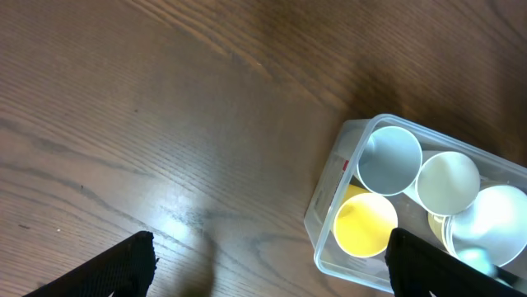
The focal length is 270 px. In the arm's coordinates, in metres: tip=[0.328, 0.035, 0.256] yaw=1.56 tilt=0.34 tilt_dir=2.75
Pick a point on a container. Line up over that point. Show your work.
Container: at (365, 271)
Going straight down, the gripper lands at: (238, 146)
Gap right in the image: about 0.156 m
Gap up in the image: about -0.150 m
Image right, in the arm's axes = (cos(yaw), sin(yaw)) = (cos(1.56), sin(1.56)) = (0.011, 1.000)
Image up, in the arm's axes = (-sin(yaw), cos(yaw)) = (-1.000, 0.011)
Move = gap right * image right + gap up * image up = 0.156 * (0.011, 1.000) + (-0.150) * (-1.000, 0.011) = (0.152, 0.154) m
Target = tip + move = (0.328, 0.035) + (0.152, 0.154) = (0.480, 0.189) m
Distance to move = sqrt(0.152^2 + 0.154^2) = 0.216 m
Lined up to begin with (within 0.02 m)? 0.216 >= 0.02, so no
